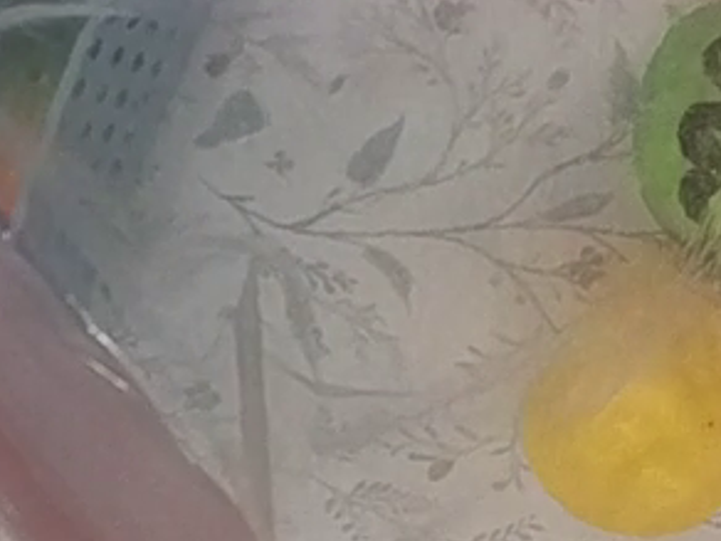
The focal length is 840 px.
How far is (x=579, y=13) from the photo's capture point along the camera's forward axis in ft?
0.960

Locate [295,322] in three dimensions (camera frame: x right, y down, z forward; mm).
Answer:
(-25, 20, 320)

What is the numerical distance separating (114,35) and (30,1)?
3.5 cm

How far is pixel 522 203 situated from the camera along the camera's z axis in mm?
303

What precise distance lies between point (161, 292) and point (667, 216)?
18.8 cm

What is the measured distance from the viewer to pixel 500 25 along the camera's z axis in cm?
30.0

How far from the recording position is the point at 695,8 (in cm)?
27.7

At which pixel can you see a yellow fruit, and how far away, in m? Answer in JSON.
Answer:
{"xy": [650, 408], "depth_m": 0.243}

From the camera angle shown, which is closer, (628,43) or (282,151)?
(628,43)

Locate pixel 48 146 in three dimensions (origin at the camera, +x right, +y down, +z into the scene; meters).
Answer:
(-0.115, -0.045, 0.295)

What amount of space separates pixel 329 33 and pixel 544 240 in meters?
0.112

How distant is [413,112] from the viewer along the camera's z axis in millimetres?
311

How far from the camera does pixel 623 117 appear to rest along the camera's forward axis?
0.289 meters

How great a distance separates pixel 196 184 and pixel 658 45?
18.0cm

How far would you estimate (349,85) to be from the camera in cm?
31.3

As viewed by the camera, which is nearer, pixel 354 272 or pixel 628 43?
pixel 628 43

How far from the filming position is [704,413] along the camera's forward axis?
23.8 cm
